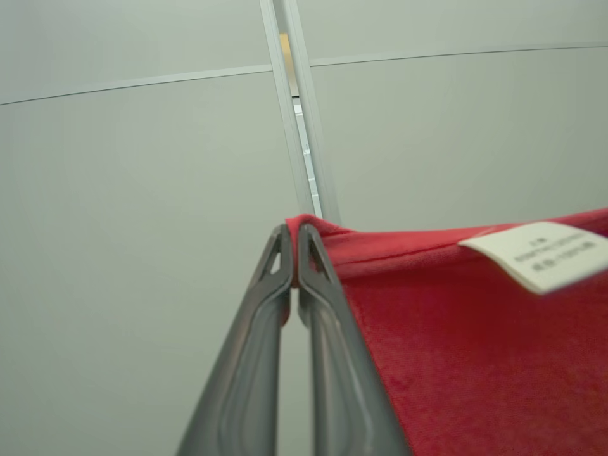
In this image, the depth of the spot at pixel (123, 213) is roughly 59.7 centimeters.
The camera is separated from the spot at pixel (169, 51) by 64.0 centimeters.
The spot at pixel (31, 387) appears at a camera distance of 53.4 centimeters.
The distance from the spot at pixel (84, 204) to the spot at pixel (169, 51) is 37.7 centimeters.
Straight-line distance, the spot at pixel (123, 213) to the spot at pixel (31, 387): 36.8 centimeters.
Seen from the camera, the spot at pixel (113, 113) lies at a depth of 60.6 centimeters.
